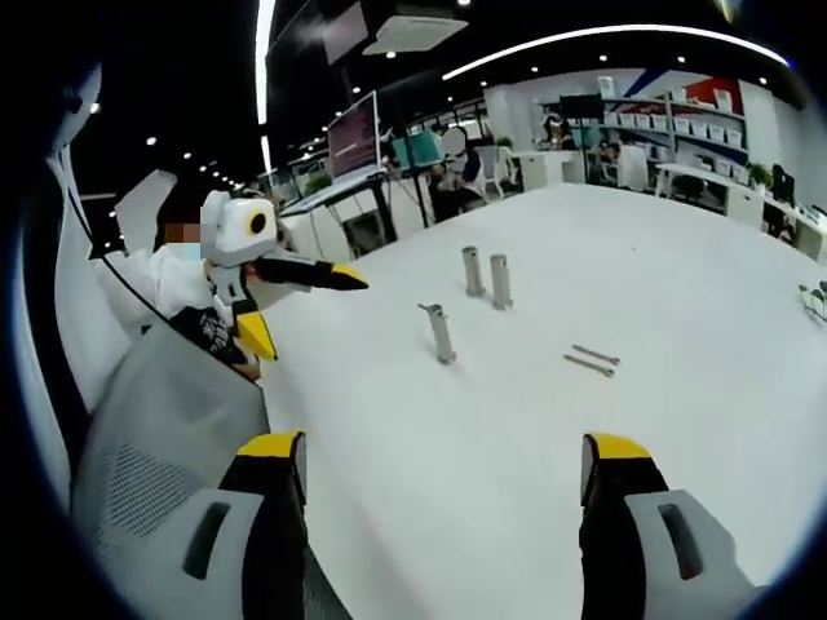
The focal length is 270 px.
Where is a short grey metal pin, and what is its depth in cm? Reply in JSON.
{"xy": [474, 289], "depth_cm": 36.0}
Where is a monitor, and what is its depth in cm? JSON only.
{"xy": [354, 132], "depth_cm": 67.7}
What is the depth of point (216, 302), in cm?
18.7
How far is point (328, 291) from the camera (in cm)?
49.8
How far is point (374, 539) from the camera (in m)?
0.137
